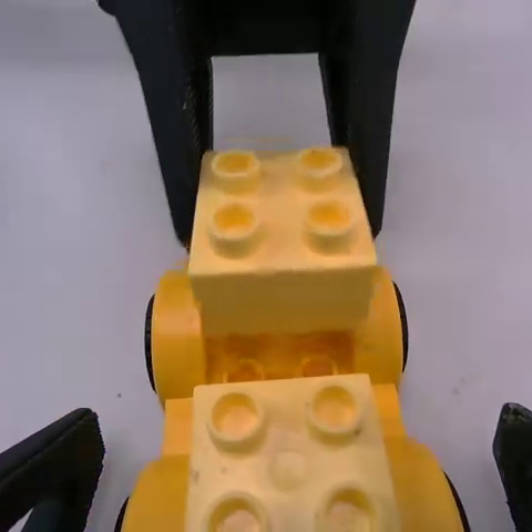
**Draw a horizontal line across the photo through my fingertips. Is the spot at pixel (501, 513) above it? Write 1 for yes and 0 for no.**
0

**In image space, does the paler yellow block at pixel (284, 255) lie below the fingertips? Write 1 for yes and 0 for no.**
0

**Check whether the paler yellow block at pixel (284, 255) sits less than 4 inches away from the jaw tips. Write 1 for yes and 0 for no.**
1

